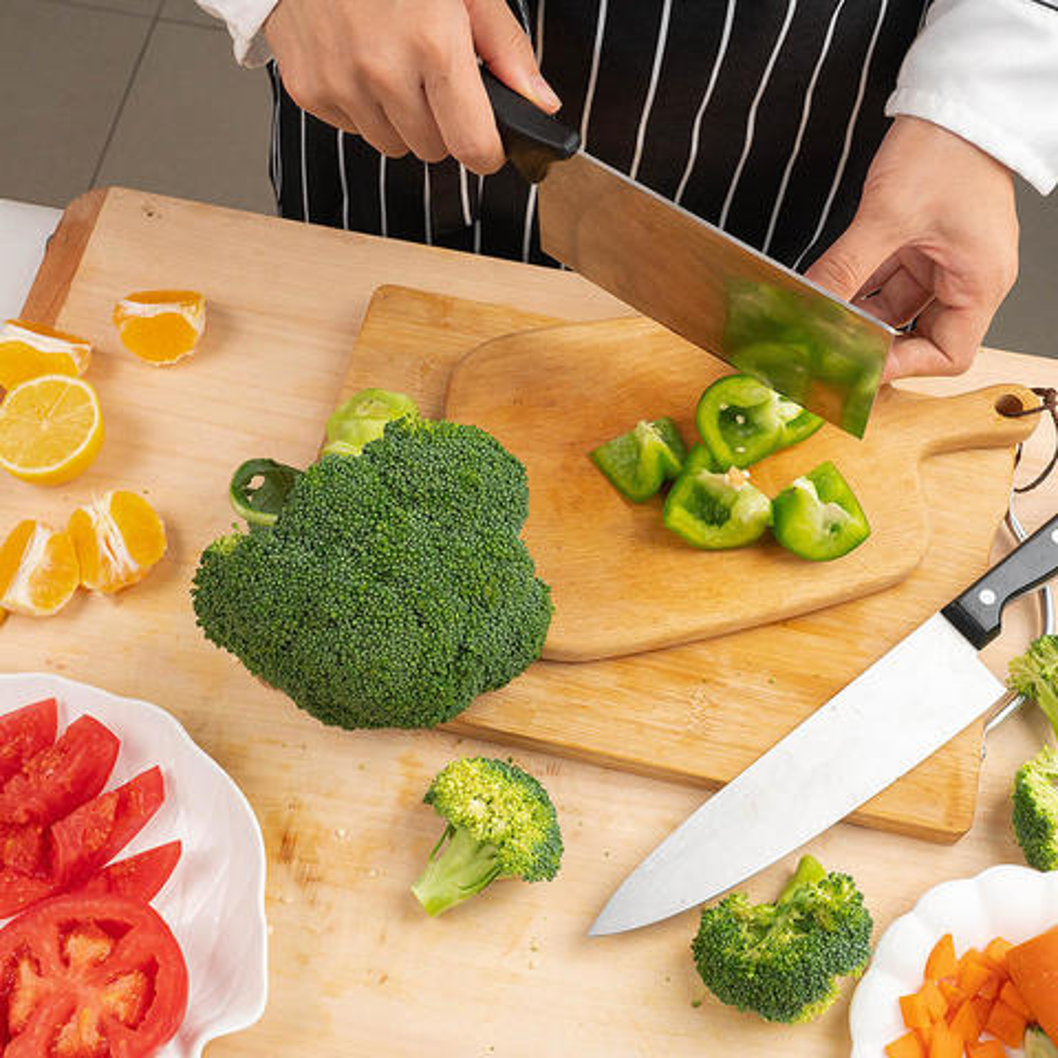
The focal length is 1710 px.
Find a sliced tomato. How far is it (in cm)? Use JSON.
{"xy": [102, 827], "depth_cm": 76.6}
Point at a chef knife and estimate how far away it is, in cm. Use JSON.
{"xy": [695, 274], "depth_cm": 82.0}
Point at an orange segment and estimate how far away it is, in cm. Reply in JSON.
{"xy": [117, 541], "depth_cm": 84.2}
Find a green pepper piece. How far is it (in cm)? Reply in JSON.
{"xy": [717, 510], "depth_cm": 85.0}
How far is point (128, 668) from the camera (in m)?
0.84
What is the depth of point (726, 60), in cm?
87.5
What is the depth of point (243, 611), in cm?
76.4
